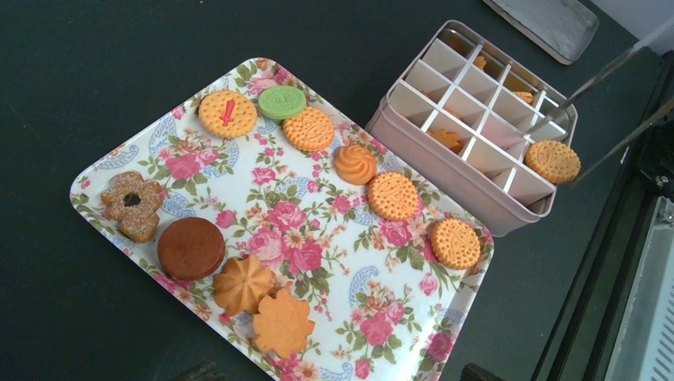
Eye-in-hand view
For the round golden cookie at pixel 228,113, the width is 4.8 cm.
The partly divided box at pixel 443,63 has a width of 18.5 cm.
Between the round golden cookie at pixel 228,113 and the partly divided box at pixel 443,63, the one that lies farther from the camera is the partly divided box.
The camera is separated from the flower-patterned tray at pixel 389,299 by 28.3 cm.
